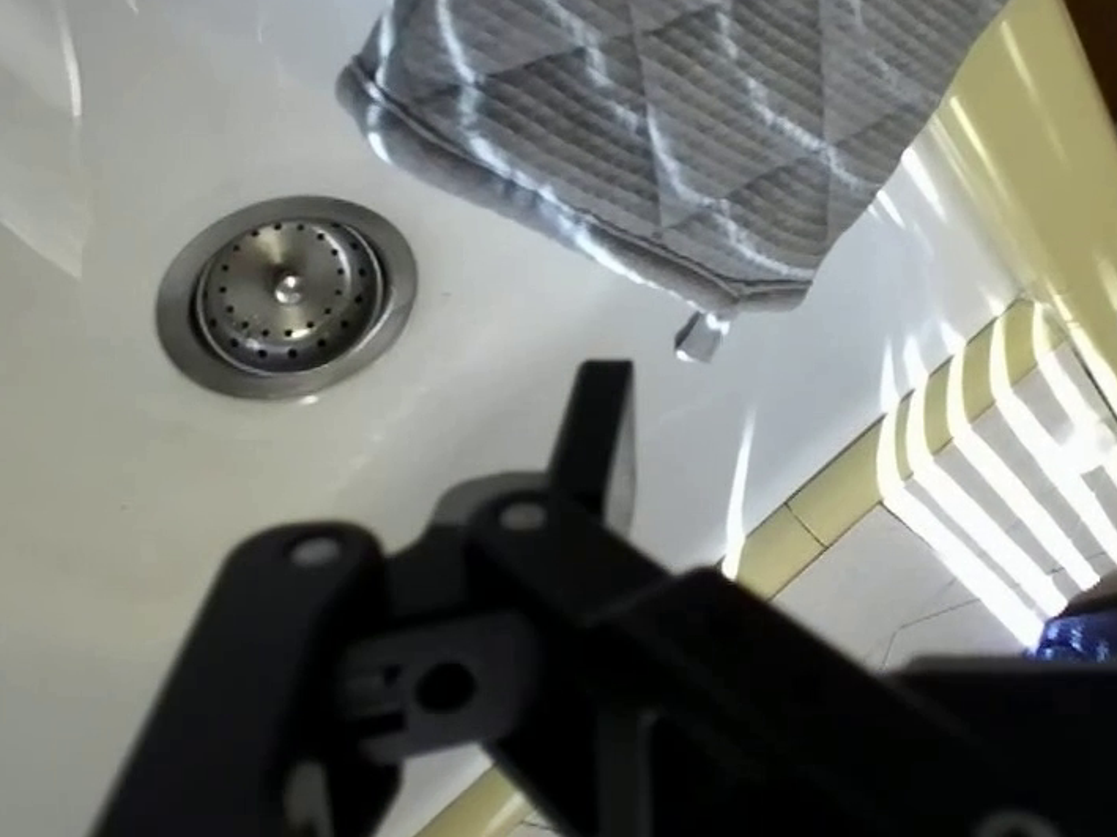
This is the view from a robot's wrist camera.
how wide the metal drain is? Around 0.11 meters
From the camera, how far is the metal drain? Around 0.52 meters
